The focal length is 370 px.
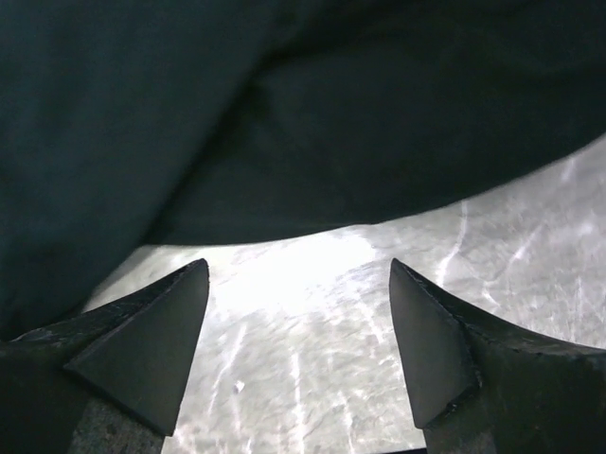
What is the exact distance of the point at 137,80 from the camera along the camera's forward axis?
205 mm

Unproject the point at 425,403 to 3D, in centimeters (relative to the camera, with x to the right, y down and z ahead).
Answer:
(3.2, 4.9, 10.2)

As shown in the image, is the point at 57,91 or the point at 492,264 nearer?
the point at 492,264

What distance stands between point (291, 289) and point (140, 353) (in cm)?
14.9

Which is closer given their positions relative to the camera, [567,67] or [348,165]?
[567,67]

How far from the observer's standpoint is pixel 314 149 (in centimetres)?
20.1

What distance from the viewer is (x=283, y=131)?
0.203 metres

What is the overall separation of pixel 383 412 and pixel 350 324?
0.066 metres

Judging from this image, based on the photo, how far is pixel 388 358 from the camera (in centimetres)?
23.1

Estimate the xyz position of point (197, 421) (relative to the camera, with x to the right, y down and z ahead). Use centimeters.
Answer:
(-9.1, 15.7, 29.5)

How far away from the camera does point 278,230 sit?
0.749 feet

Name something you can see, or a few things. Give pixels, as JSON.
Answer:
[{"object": "black cloth", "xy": [285, 114]}]

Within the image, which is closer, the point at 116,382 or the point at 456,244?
the point at 116,382

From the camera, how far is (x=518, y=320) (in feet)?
0.662

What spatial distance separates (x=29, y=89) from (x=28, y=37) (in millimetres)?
32

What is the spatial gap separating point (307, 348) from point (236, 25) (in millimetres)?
194

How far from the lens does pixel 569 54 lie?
0.154 metres

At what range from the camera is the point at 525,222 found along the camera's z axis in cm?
18.8
